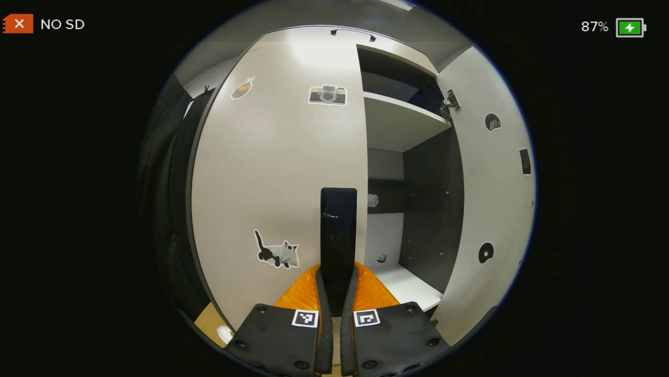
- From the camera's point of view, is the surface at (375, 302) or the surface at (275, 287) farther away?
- The surface at (275, 287).
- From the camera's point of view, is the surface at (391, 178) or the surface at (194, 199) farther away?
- The surface at (391, 178).
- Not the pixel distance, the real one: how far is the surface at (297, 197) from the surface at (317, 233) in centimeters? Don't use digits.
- Five centimetres.
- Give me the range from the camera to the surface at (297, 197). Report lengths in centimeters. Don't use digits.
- Seventeen centimetres.
